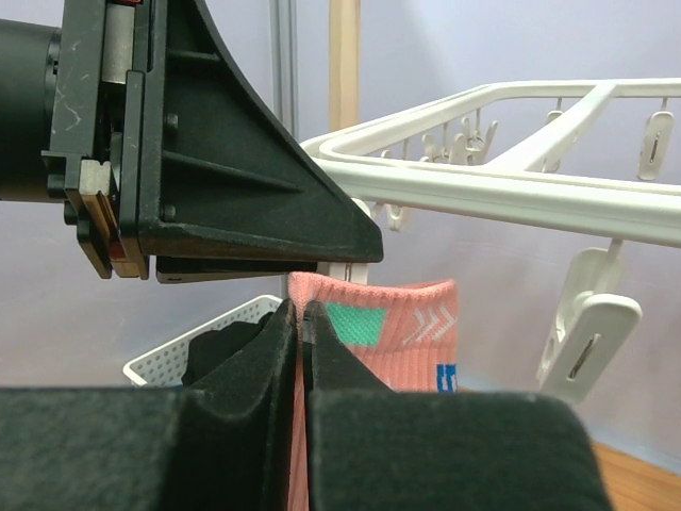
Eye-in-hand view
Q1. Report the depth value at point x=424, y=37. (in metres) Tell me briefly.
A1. Somewhere near 0.636 m.

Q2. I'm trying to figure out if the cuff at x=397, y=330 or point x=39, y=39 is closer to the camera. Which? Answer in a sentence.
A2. Pretty sure it's point x=39, y=39.

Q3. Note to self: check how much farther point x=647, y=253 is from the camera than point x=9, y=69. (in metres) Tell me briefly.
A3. 0.438 m.

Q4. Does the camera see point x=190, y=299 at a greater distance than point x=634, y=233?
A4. Yes.

